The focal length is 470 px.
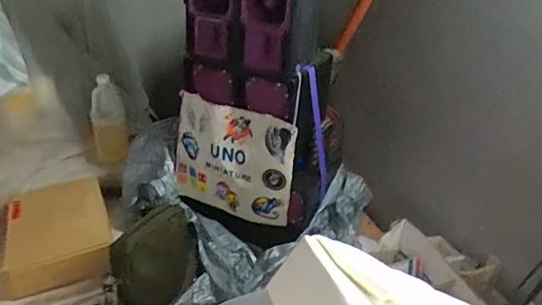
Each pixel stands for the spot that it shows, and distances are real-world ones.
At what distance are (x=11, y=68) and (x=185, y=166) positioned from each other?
0.53 metres

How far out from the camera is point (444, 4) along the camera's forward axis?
1138 millimetres

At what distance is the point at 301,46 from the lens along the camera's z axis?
0.91 metres

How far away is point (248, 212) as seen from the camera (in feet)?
3.45

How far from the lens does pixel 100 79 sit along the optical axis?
3.948 ft

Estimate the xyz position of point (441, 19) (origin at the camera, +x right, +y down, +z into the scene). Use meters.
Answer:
(0.423, -0.332, 1.164)

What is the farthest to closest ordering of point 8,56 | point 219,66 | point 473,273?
point 8,56
point 219,66
point 473,273

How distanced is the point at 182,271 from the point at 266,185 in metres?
0.25

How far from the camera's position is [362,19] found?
118.7cm

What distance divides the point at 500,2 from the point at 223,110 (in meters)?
0.77

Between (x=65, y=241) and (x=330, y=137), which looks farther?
(x=65, y=241)

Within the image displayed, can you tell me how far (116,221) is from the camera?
49.52 inches

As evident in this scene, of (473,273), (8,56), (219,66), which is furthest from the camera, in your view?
(8,56)

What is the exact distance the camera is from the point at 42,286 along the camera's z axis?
1022mm

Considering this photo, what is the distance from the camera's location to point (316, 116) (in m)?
0.96

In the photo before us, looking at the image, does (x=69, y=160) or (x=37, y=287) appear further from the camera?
(x=69, y=160)

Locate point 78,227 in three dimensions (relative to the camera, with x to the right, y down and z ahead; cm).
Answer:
(-48.7, 19.0, 118.1)

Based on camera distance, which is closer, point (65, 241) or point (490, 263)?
point (490, 263)

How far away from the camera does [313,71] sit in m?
0.94

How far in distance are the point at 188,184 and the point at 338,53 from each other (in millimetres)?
519

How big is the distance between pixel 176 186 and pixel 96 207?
24.6cm

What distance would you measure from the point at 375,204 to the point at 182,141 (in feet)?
1.79

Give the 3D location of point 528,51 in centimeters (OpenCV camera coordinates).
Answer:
(68.4, -26.8, 124.2)
